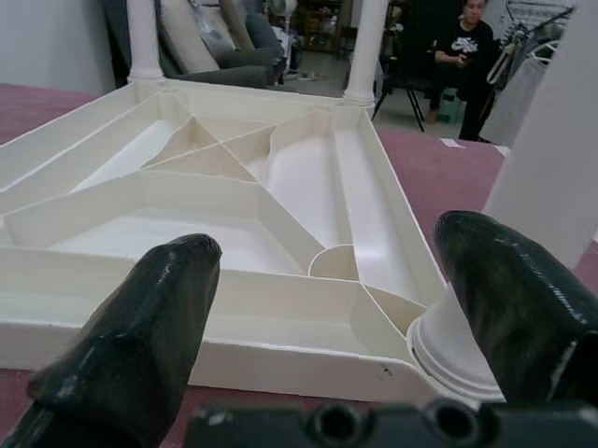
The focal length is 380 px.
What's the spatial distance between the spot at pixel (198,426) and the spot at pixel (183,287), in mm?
31 mm
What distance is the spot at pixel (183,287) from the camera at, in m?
0.074 m
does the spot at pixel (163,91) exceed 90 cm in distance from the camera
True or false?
false
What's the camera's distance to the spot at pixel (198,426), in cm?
4.8 cm
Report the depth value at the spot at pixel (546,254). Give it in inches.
2.9 in
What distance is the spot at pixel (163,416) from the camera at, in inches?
2.6 in
